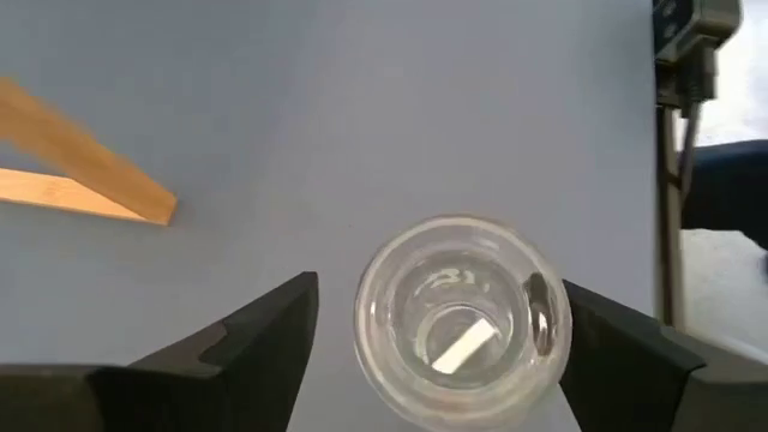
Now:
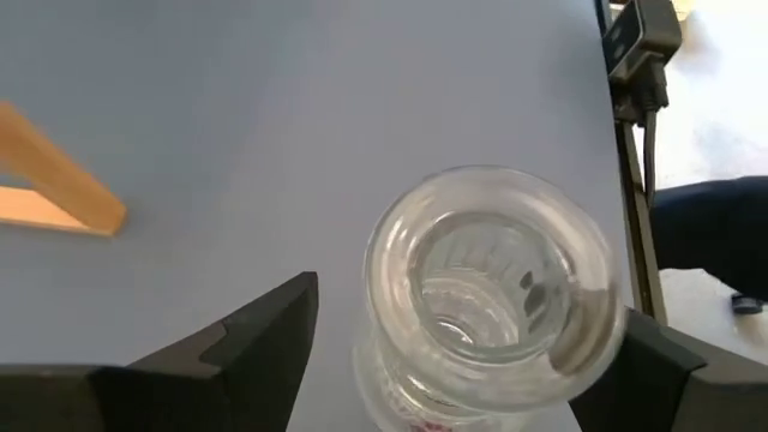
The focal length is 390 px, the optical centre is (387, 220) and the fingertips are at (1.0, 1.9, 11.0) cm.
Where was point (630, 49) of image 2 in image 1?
[681, 31]
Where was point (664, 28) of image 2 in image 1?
[720, 8]
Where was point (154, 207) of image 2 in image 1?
[200, 196]
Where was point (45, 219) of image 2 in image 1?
[101, 209]
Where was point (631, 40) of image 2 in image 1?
[684, 19]
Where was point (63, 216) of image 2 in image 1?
[116, 207]
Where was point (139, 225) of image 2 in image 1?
[190, 215]
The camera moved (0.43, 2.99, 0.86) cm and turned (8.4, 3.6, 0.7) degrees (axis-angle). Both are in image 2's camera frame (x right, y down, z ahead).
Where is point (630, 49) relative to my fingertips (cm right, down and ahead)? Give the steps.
Same point in image 1: (681, 31)
Lens distortion: small
Without the rotation = (681, 31) rotated by (-8.4, -3.6, -0.7) degrees = (628, 101)
Parallax in y = 101 - 49 = 52 px
Pixels from centre = 101 - 220 = -119 px
Depth = (focal length × move down - pixels from centre × move ahead) / parallax = (390 × 2.99 - (-119) × 0.86) / 52 = (1166.1 - (-102.34)) / 52 = 1268.44 / 52 = 24.4 cm
Right of the camera ≈ 15.4 cm
Down from the camera ≈ -10.8 cm
From the fingertips = (right, down, depth) - fingertips = (15.4, -10.8, 24.4) - (1.0, 1.9, 11.0) = (14.4, -12.7, 13.4) cm
Between the fingers? no
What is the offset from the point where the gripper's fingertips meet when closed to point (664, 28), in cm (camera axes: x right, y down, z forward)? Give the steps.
Same point in image 1: (720, 8)
Lens distortion: small
Without the rotation = (720, 8) rotated by (-8.4, -3.6, -0.7) degrees = (659, 82)
Parallax in y = 82 - 28 = 54 px
Pixels from centre = 82 - 220 = -138 px
Depth = (focal length × move down - pixels from centre × move ahead) / parallax = (390 × 2.99 - (-138) × 0.86) / 54 = (1166.1 - (-118.68)) / 54 = 1284.78 / 54 = 23.8 cm
Right of the camera ≈ 17.1 cm
Down from the camera ≈ -11.9 cm
From the fingertips = (right, down, depth) - fingertips = (17.1, -11.9, 23.8) - (1.0, 1.9, 11.0) = (16.1, -13.8, 12.8) cm
Between the fingers? no
